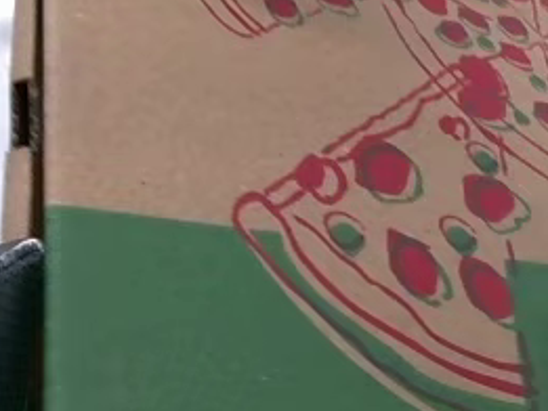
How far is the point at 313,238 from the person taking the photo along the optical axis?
0.114 meters

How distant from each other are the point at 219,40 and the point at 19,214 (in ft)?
0.151

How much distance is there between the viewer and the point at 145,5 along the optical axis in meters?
0.133

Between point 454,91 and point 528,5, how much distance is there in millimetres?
50

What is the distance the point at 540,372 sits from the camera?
11.4 cm

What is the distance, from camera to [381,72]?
5.80 inches

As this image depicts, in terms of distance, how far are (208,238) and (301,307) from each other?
0.59 inches

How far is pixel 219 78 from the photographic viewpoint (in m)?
0.128

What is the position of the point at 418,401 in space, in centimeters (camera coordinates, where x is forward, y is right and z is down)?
(10.3, 1.8, 2.4)

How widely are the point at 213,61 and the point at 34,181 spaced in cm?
3.7

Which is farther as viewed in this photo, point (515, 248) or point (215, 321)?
point (515, 248)

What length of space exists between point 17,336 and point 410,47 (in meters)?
0.097

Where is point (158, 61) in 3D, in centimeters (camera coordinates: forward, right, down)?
(12.5, -1.8, -2.2)

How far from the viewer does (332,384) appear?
0.100 m

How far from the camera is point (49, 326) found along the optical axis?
0.092 metres

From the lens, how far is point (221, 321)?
0.100 metres

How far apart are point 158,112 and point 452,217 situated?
0.048 m

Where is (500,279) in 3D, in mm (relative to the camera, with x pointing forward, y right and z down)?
(124, 34, 11)

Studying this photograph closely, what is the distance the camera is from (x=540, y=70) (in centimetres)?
17.2
